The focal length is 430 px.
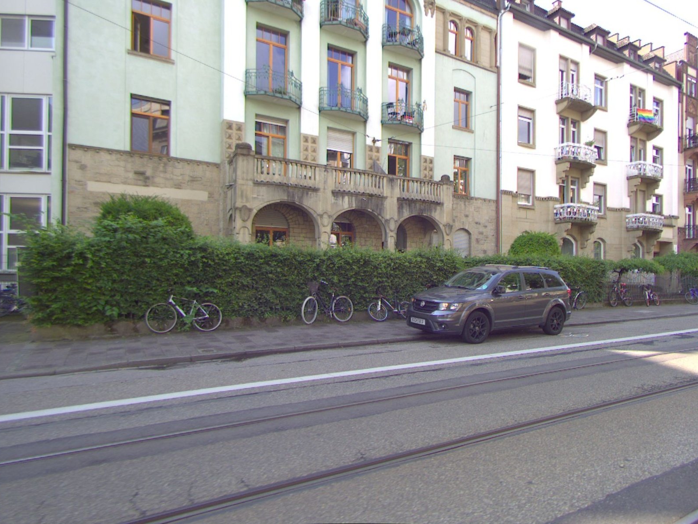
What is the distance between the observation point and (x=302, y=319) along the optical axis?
37.5 ft

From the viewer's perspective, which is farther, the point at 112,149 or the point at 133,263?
the point at 112,149

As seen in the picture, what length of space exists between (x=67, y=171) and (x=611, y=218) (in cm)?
3133

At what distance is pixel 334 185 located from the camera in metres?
16.8

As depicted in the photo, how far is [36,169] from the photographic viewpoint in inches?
662

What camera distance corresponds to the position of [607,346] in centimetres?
849

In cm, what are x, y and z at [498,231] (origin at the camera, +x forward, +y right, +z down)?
(2366, 831, -164)

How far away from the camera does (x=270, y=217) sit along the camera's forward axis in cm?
1726

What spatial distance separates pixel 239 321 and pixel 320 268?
260 centimetres

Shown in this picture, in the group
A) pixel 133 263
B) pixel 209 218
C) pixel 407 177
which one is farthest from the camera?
pixel 407 177

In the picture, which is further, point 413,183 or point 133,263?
point 413,183

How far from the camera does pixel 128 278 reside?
384 inches

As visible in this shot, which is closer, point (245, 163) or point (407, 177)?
point (245, 163)

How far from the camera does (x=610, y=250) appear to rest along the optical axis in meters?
29.4

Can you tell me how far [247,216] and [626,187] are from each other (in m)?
27.2

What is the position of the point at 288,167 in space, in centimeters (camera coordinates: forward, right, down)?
(1755, -245, -371)

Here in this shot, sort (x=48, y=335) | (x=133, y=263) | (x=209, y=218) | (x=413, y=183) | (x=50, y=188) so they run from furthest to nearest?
(x=413, y=183), (x=209, y=218), (x=50, y=188), (x=133, y=263), (x=48, y=335)

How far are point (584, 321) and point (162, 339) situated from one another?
39.0 feet

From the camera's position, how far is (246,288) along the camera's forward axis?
1108 cm

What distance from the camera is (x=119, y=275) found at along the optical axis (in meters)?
10.2

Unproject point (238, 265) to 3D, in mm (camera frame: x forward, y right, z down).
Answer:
(10975, -2805, 77)

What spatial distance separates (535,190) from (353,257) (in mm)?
17610

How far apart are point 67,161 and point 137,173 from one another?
2034mm
